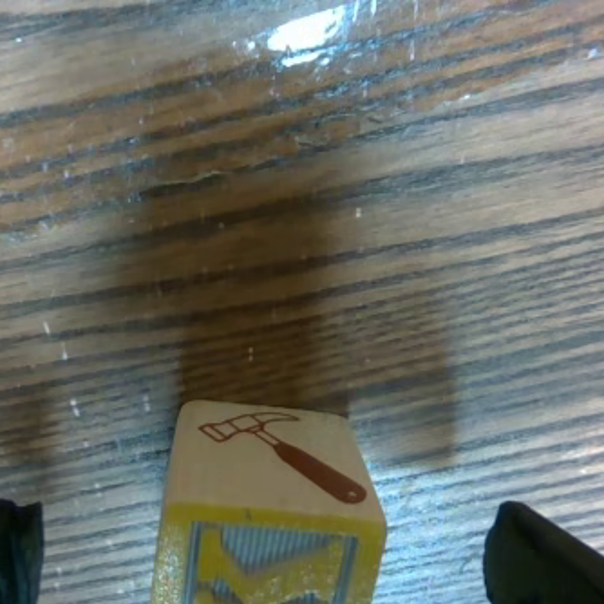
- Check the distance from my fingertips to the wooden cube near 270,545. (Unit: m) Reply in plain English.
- The separation between the fingertips and the wooden cube near 270,545 measures 0.018 m.
